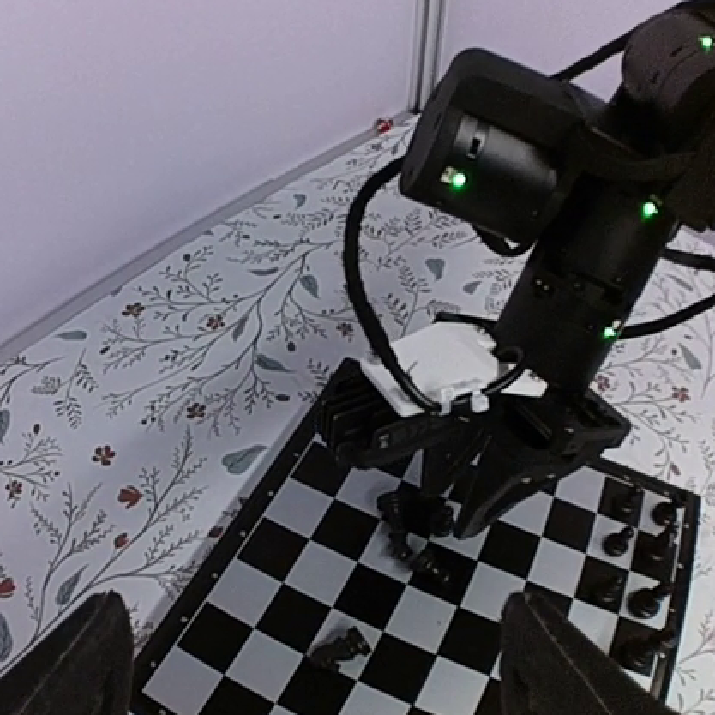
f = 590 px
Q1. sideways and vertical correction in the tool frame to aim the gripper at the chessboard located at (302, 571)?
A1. 0.008 meters left, then 0.172 meters down

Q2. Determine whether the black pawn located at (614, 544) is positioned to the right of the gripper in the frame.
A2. yep

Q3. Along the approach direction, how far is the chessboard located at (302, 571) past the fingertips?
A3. 0.164 meters

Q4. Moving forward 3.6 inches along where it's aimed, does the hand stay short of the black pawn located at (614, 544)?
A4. yep

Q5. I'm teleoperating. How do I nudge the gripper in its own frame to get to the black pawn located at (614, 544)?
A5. 0.186 meters right, then 0.169 meters down, then 0.167 meters forward

